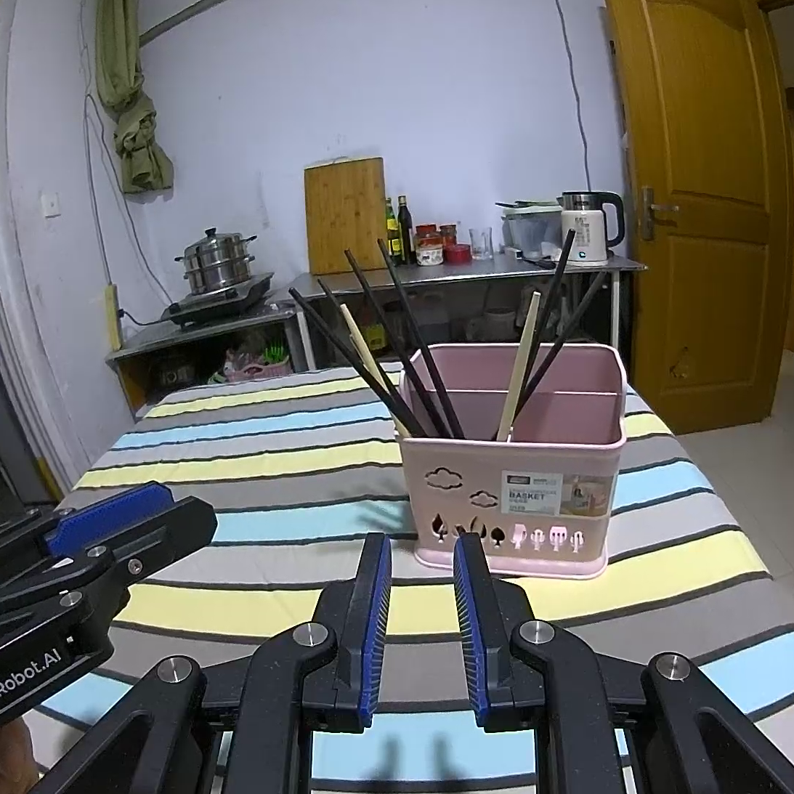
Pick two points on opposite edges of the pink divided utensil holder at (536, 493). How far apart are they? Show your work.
Physical size ~ 13.8 cm
Edge pixels: (401, 459), (618, 461)
Size in the image = sqrt((618 - 401)**2 + (461 - 459)**2) = 217 px
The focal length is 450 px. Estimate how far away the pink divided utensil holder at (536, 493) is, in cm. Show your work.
Depth = focal length * physical size / size in the image = 450 * 13.8 / 217 = 28.6 cm
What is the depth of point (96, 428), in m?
1.268
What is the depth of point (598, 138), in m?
1.405
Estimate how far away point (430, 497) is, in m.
0.305
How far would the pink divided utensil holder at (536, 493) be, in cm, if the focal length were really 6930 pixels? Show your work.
Depth = focal length * physical size / size in the image = 6930 * 13.8 / 217 = 440.7 cm
